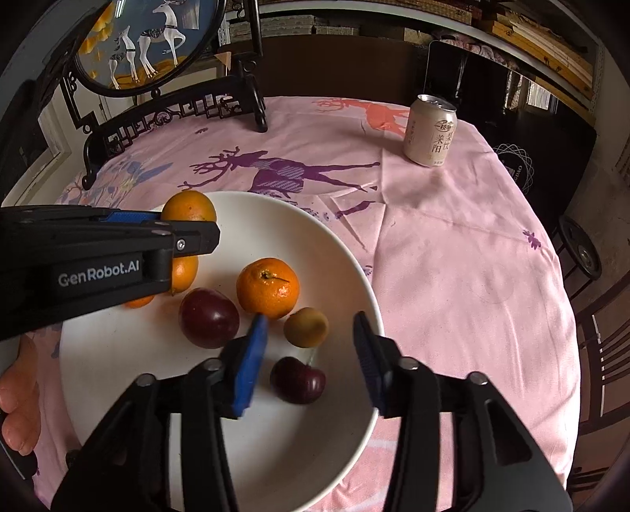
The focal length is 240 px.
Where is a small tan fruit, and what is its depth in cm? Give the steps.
Location: (306, 327)
Edges: (291, 343), (322, 313)
Size in the image = sqrt((322 - 291)^2 + (343 - 313)^2) = 43 px
Actual size: about 2.7 cm
Depth = focal length * actual size / size in the image = 240 * 2.7 / 43 = 15.1 cm
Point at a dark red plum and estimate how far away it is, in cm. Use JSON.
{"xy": [209, 317], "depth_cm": 13.0}
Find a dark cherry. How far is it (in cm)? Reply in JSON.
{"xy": [298, 380], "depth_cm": 11.5}
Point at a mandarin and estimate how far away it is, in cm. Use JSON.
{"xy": [268, 288], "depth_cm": 14.0}
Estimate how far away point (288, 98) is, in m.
0.450
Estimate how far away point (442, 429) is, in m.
0.113
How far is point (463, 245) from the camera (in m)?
0.197
